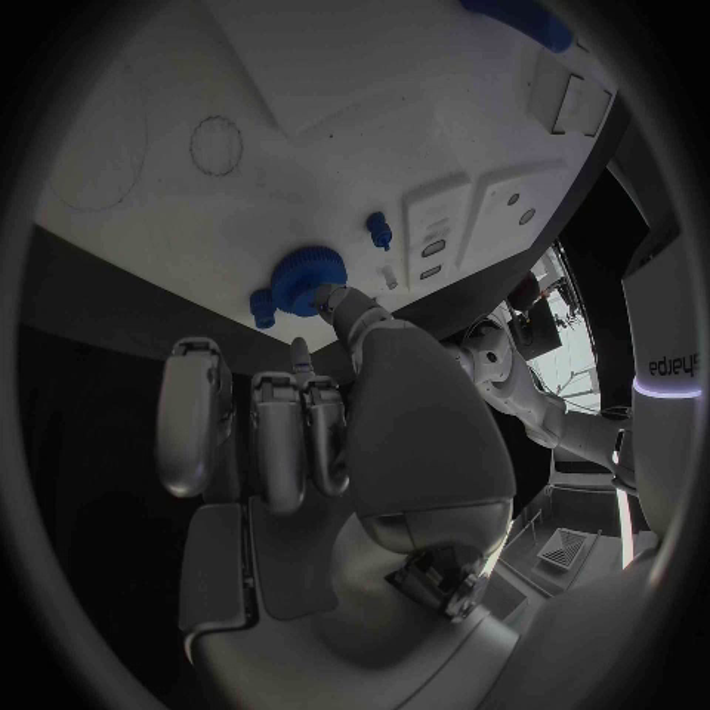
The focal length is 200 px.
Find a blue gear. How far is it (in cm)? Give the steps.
Pixel: (295, 281)
Opposite edges: (279, 308), (333, 252)
Apparent size = √((333 - 279)² + (308 - 252)²) = 78 px
Physical size ≈ 5.4 cm
Depth = focal length × physical size / apparent size = 200 × 5.4 / 78 = 13.8 cm
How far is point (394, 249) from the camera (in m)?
0.160
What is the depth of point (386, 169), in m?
0.093
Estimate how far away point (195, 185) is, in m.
0.062
